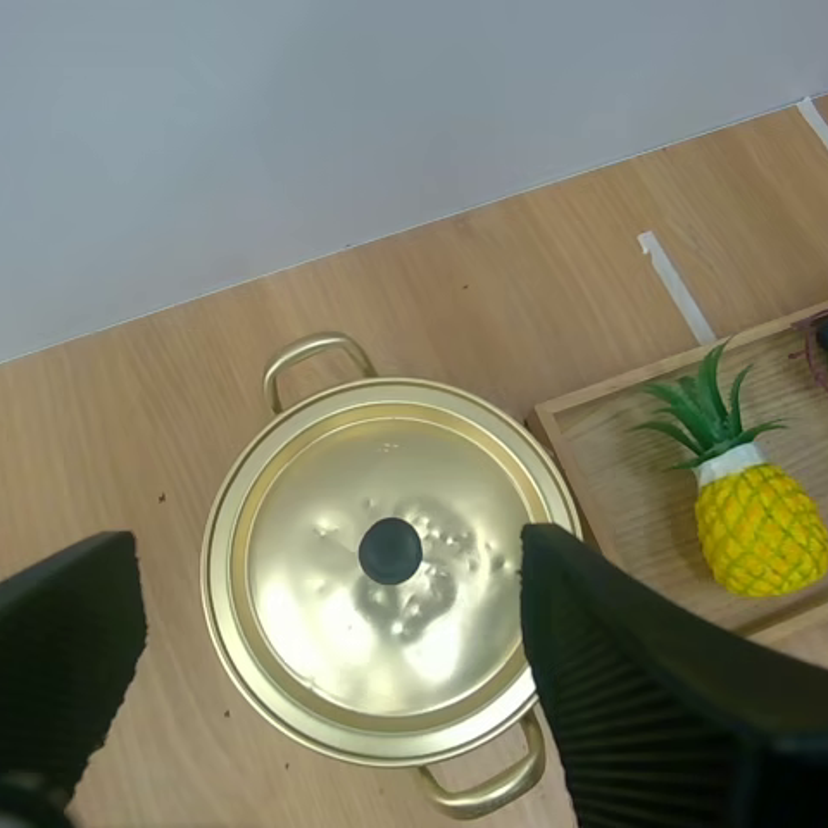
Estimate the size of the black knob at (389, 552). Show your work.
True size: about 3.0 cm
Opposite edges: (389, 518), (389, 585)
Apparent size = 585 - 518 = 67 px
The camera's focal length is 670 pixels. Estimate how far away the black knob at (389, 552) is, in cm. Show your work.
Distance from the camera = focal length * true size / apparent size = 670 * 3.0 / 67 = 30.0 cm
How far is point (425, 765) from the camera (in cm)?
27.0
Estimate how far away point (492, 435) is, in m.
0.320
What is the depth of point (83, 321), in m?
0.405
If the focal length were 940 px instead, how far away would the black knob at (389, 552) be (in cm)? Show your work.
Distance from the camera = focal length * true size / apparent size = 940 * 3.0 / 67 = 42.1 cm
